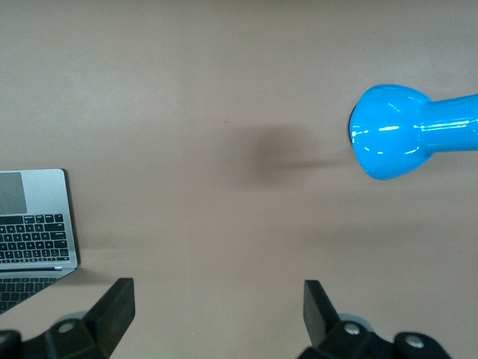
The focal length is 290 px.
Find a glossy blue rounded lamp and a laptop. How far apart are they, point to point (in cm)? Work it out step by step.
Glossy blue rounded lamp: pixel (399, 127), depth ≈ 31.8 cm
Laptop: pixel (39, 252), depth ≈ 59.5 cm
Difference in the image plane ≈ 63.0 cm
Depth difference = 59.5 − 31.8 = 27.7 cm
Distance = √(difference in the image plane² + depth difference²) = √(63.0² + 27.7²) = 68.8 cm
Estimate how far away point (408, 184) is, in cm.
58.4
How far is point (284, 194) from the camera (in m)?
0.587
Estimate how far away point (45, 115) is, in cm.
55.8
